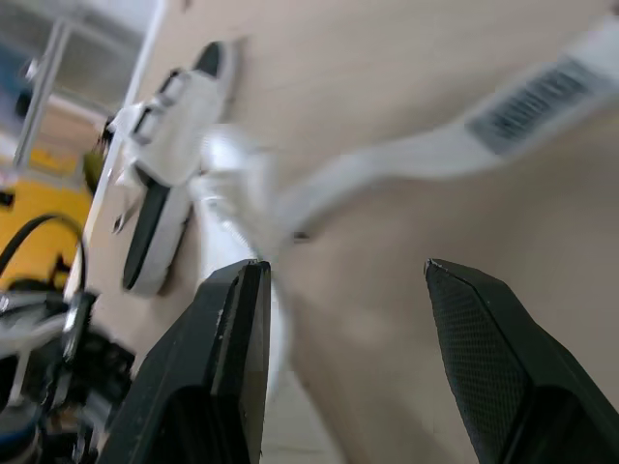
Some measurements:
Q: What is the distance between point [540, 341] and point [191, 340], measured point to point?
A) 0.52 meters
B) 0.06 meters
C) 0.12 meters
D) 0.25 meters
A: B)
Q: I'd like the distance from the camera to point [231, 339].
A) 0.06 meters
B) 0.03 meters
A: A)
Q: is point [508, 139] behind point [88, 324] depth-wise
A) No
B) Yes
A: A)
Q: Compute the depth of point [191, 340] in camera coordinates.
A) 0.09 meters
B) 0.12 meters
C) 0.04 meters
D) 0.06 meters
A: D)
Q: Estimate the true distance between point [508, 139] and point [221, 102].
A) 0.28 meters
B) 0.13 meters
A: A)
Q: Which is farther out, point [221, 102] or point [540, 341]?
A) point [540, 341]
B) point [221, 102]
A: B)
